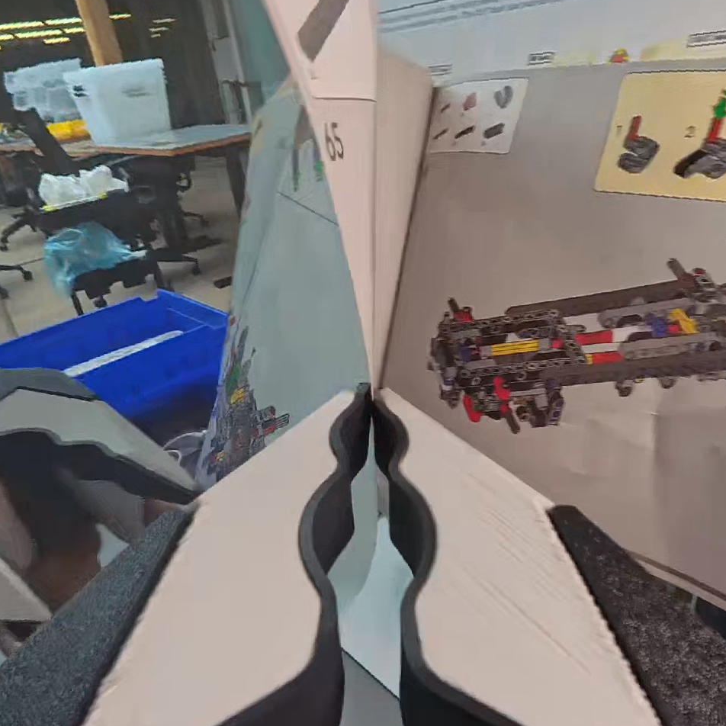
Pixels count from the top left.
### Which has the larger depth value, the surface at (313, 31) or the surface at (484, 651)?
The surface at (313, 31)

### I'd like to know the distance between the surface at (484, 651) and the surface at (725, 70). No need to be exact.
0.23 metres

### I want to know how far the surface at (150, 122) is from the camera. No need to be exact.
4.54 metres

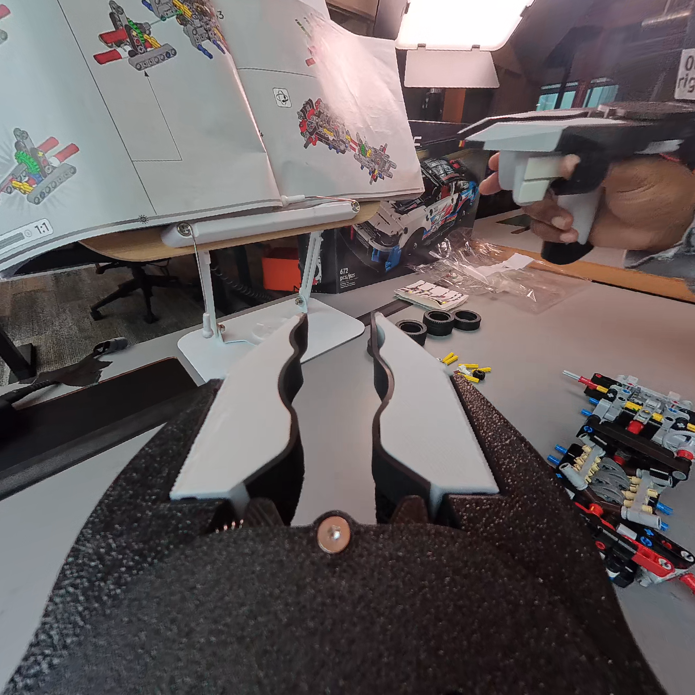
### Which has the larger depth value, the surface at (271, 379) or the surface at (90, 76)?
The surface at (90, 76)

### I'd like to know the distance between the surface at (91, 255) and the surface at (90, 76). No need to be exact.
1.40 metres

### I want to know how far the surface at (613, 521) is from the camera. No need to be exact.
0.18 metres

